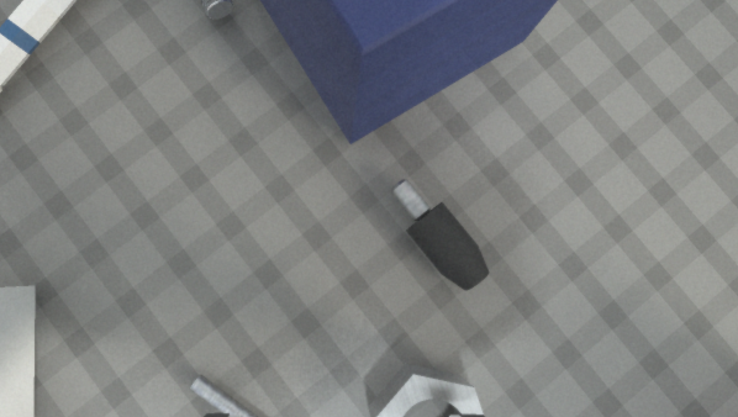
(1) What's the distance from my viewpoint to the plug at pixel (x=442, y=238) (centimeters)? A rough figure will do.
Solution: 12
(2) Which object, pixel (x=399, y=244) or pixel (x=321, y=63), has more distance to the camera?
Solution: pixel (x=399, y=244)
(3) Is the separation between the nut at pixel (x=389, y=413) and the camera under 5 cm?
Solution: no
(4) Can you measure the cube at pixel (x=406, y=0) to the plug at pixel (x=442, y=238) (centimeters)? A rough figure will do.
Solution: 6
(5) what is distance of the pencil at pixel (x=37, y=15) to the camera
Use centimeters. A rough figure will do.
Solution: 12
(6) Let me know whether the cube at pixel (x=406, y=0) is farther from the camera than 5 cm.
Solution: yes
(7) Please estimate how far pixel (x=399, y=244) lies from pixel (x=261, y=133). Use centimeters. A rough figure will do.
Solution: 5
